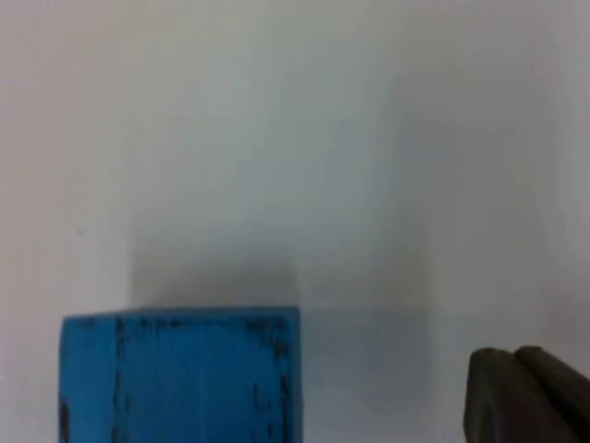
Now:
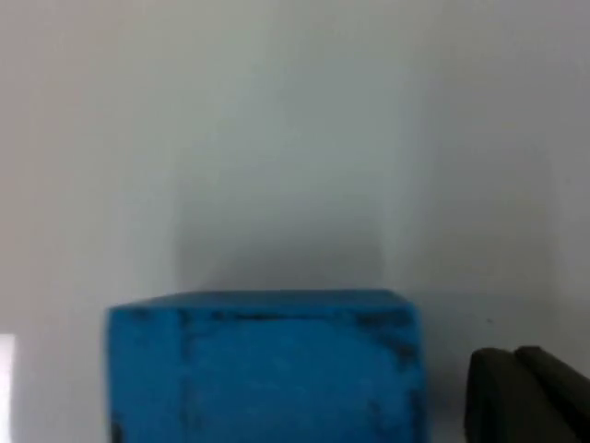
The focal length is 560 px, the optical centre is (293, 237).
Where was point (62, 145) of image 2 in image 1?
[36, 184]
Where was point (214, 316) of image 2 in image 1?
[142, 323]
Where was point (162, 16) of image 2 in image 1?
[120, 80]
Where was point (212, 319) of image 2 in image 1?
[141, 326]
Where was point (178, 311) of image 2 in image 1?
[116, 319]
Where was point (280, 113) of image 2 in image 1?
[216, 160]
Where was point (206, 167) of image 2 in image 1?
[155, 203]
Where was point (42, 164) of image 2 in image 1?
[20, 200]
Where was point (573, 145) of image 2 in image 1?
[446, 188]
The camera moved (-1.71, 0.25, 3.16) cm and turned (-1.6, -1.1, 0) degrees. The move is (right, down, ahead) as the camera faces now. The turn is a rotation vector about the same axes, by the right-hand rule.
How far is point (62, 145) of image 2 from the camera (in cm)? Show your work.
Match in image 1: (36, 184)
Lens distortion: small
Without the rotation = (36, 184) rotated by (1.6, 1.1, 0) degrees = (48, 169)
Shift in y = 169 - 145 = 24 px
Pixels from centre = 169 - 237 = -68 px
Depth = (focal length * move down - pixels from centre * move ahead) / shift = (560 * 0.25 - (-68) * 3.16) / 24 = (140 - (-214.88)) / 24 = 354.88 / 24 = 14.8 cm
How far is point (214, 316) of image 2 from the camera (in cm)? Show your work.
Match in image 1: (142, 323)
Lens distortion: small
Without the rotation = (142, 323) rotated by (1.6, 1.1, 0) degrees = (154, 307)
Shift in x = 154 - 214 = -60 px
Pixels from centre = 154 - 293 = -139 px
Depth = (focal length * move right - pixels from centre * move ahead) / shift = (560 * (-1.71) - (-139) * 3.16) / (-60) = (-957.6 - (-439.24)) / (-60) = -518.36 / (-60) = 8.6 cm
